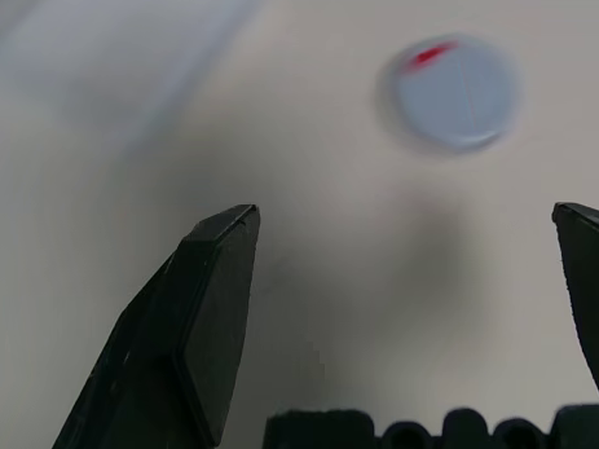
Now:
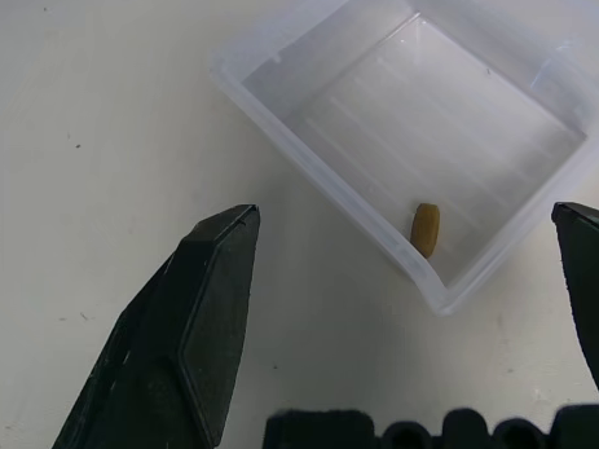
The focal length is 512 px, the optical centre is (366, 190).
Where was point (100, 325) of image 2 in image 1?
out of view
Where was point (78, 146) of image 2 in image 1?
out of view
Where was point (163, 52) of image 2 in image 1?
out of view
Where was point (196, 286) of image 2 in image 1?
on the gripper
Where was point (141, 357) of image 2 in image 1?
on the gripper
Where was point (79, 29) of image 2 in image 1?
out of view
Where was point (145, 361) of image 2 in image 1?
on the gripper
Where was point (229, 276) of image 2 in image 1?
on the gripper
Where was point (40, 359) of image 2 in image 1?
out of view
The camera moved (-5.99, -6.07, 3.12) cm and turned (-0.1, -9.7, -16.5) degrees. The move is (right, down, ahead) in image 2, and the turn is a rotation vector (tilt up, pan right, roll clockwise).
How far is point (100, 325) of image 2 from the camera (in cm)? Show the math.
Same point in image 1: out of view, so can't triangulate
Estimated depth ≈ 17.5 cm
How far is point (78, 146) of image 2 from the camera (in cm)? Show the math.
Same point in image 1: out of view, so can't triangulate
Estimated depth ≈ 20.6 cm
